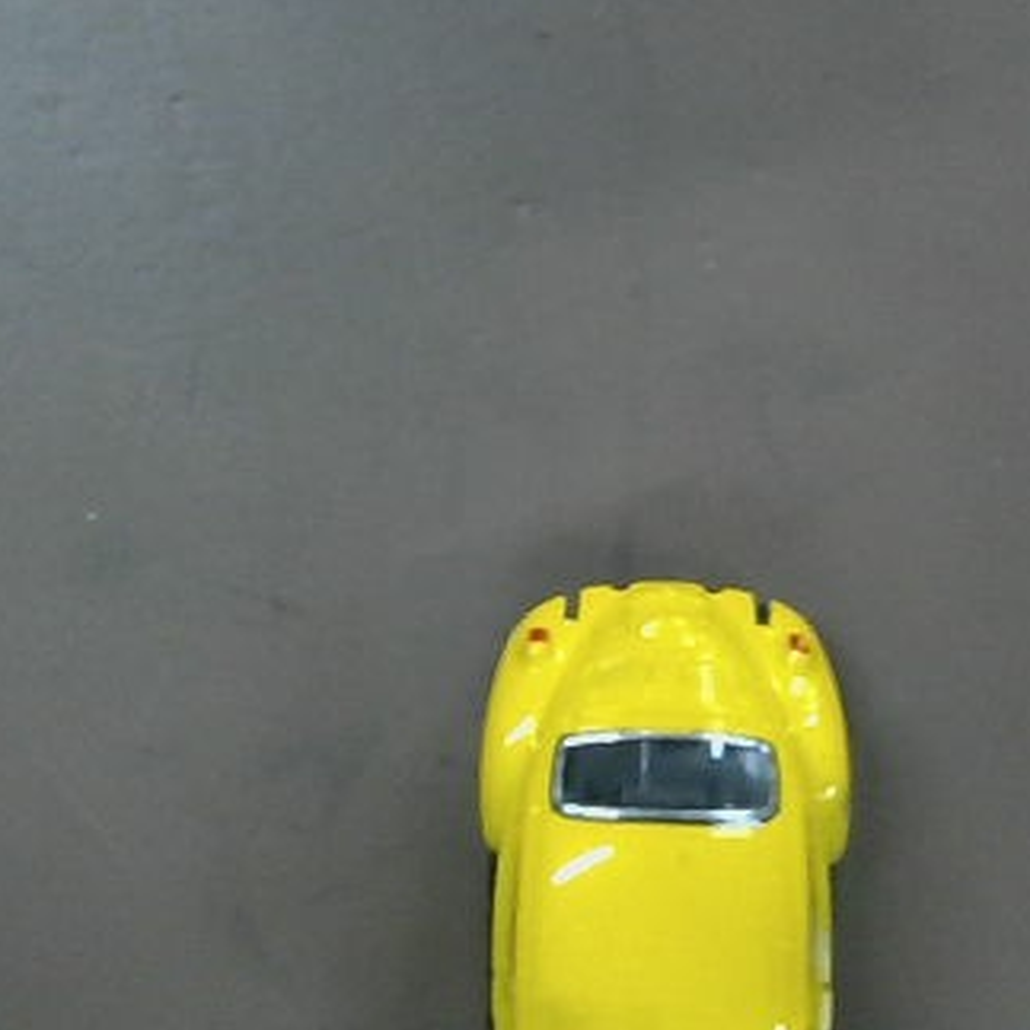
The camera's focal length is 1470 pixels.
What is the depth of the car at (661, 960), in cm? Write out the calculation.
Physical size: about 4.0 cm
Edges: (493, 958), (831, 963)
Size in pixels = sqrt((831 - 493)^2 + (963 - 958)^2) = 338 px
Depth = focal length * physical size / size in pixels = 1470 * 4.0 / 338 = 17.4 cm
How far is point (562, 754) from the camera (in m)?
0.18
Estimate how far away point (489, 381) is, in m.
0.20
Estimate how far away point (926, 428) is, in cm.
19.9
